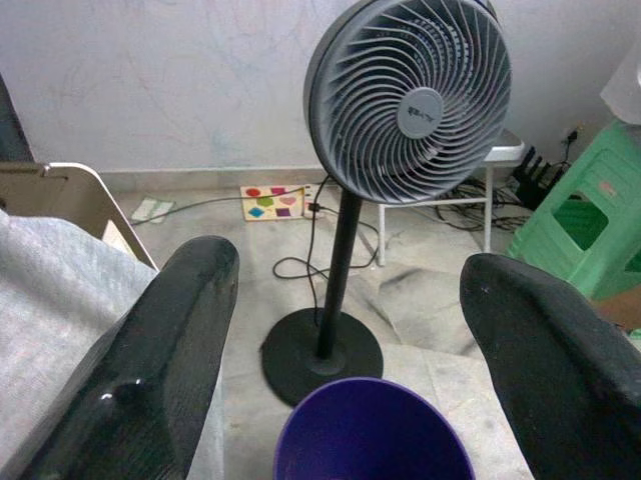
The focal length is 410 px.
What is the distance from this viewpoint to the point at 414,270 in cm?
124.4

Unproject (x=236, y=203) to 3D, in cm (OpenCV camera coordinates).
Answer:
(-30.2, -12.7, 137.3)

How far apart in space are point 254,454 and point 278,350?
0.223 meters

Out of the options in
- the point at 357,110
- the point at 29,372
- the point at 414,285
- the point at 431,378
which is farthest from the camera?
the point at 414,285

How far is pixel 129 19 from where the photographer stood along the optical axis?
1055 millimetres

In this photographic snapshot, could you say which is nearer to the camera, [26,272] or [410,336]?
[26,272]

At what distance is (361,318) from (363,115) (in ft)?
2.308

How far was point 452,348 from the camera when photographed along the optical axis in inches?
41.46

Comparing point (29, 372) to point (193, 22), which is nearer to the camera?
point (29, 372)

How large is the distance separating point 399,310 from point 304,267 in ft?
0.967

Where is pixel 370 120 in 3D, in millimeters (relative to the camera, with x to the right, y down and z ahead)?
(51, -141, 475)

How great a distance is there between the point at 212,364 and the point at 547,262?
49.38 inches

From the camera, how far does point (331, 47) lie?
0.429 m

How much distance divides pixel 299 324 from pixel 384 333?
0.221 metres

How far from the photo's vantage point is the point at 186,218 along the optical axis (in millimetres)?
1277

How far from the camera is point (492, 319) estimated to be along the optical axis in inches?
3.48

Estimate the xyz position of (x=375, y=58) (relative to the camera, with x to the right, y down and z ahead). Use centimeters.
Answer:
(5.2, -19.6, 43.6)

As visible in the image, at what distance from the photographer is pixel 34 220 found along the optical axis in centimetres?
18.0

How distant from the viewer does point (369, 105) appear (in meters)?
0.462

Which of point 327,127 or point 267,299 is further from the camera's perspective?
point 267,299

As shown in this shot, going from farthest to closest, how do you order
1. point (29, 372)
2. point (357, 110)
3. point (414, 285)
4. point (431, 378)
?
point (414, 285)
point (431, 378)
point (357, 110)
point (29, 372)

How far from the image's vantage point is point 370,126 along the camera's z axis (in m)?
0.482

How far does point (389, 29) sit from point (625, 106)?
75.7 cm
